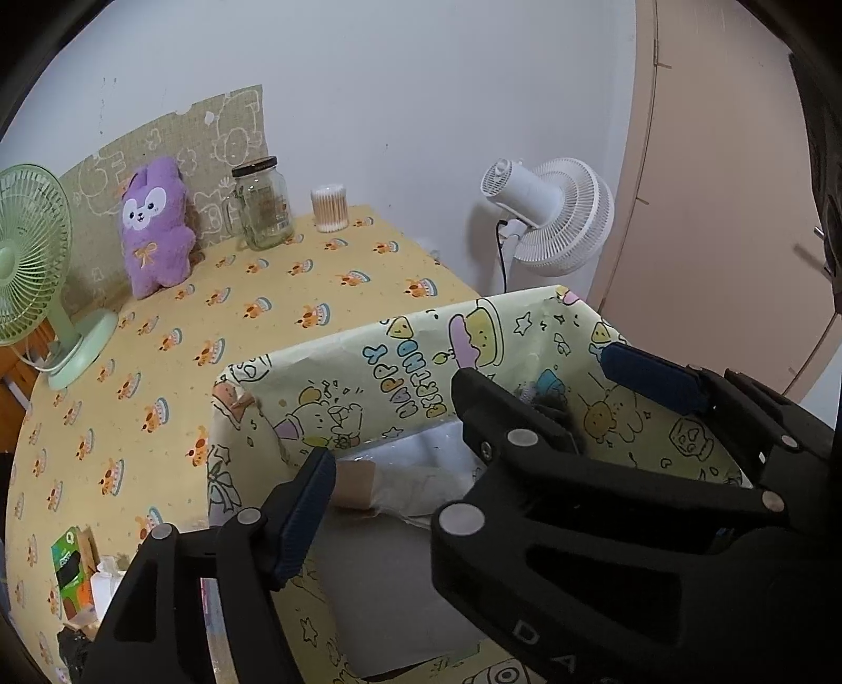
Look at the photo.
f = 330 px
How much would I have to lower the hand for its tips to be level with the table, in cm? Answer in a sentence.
I'd estimate 6.6 cm.
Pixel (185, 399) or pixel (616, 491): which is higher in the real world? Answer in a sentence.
It's pixel (616, 491).
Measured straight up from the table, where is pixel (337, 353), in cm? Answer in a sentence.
It's 8.9 cm up.
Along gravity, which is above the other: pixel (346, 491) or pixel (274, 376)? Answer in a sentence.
Pixel (274, 376) is higher.
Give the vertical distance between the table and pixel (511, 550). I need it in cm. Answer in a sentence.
It's 12.8 cm up.
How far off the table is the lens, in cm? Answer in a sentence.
The camera is at 18.4 cm.
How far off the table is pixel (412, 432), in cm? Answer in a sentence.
Its height is 1.7 cm.
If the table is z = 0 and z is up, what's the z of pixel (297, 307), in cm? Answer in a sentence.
It's 0.0 cm up.
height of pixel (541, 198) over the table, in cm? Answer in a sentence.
It's 2.3 cm up.
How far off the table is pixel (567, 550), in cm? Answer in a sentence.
Its height is 12.9 cm.
